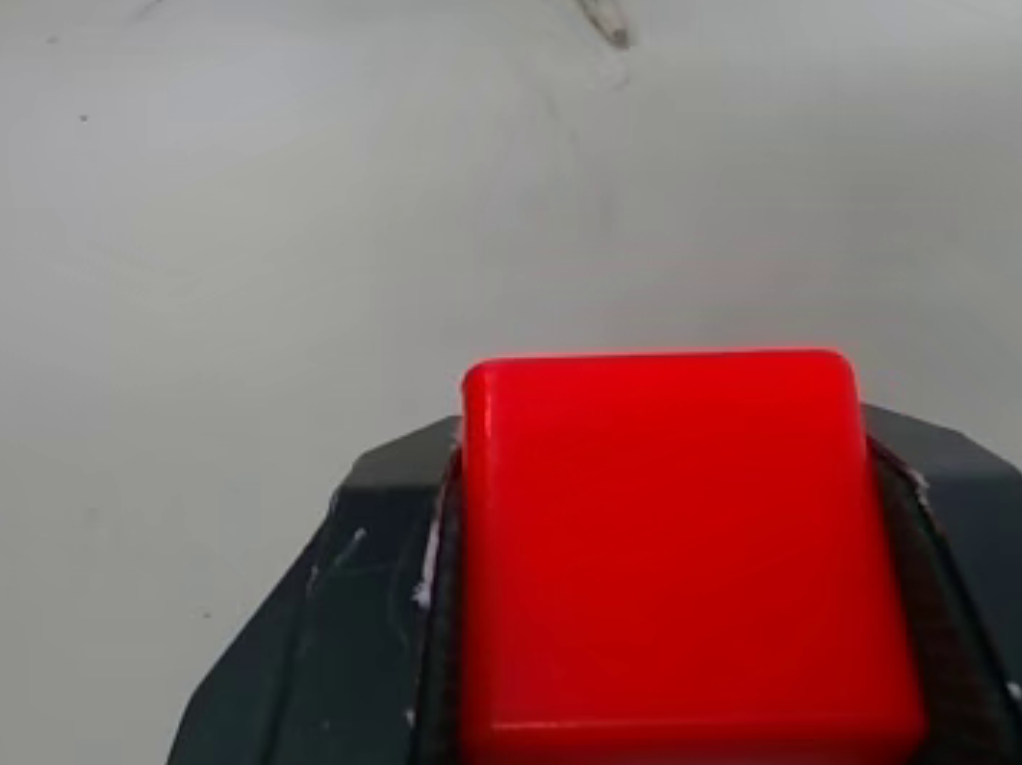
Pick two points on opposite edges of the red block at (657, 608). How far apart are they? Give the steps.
Real size ≈ 2.8 cm
Opposite edges: (463, 612), (899, 604)
Size in the image = √((899 − 463)² + (612 − 604)²) = 436 px
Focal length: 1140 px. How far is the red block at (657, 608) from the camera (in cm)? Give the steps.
Depth = focal length × real size ÷ size in the image = 1140 × 2.8 ÷ 436 = 7.3 cm
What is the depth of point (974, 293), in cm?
12.0
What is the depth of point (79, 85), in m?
0.16
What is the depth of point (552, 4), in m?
0.15
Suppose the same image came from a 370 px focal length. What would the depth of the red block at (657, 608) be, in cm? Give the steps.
Depth = focal length × real size ÷ size in the image = 370 × 2.8 ÷ 436 = 2.4 cm
